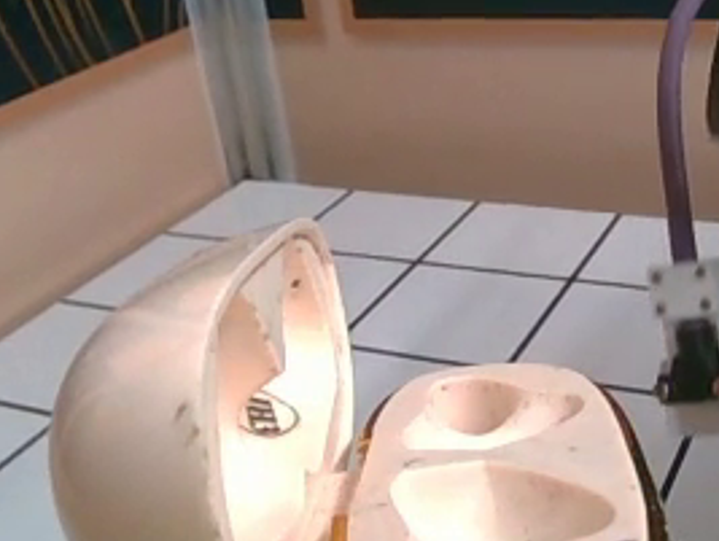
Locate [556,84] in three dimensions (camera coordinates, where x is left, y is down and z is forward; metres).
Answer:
(-0.138, -0.130, 0.733)

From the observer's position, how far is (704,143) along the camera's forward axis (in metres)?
0.693

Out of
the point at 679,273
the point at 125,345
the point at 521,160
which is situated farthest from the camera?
the point at 521,160

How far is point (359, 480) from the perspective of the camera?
0.258 ft

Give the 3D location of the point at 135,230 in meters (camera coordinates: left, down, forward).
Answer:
(0.160, -0.029, 0.796)

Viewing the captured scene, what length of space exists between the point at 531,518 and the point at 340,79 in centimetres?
76.8

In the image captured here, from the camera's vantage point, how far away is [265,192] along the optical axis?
800mm

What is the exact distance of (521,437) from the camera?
0.083 m

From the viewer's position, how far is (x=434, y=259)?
65.4cm

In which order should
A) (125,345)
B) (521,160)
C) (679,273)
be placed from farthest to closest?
(521,160) > (679,273) > (125,345)

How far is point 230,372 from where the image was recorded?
0.085 m

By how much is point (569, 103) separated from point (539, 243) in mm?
134

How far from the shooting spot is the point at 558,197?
767 mm

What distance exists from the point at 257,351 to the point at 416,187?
2.447 ft

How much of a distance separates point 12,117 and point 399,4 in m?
0.275

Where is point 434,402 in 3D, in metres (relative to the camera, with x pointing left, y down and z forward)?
(-0.007, 0.011, 0.091)

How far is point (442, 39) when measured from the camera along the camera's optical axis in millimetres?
763

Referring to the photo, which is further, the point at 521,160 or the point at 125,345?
the point at 521,160

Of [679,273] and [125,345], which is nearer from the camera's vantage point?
[125,345]

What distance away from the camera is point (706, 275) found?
0.285 metres

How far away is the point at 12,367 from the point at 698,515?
38.5 centimetres

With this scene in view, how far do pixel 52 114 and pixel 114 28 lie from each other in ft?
0.269
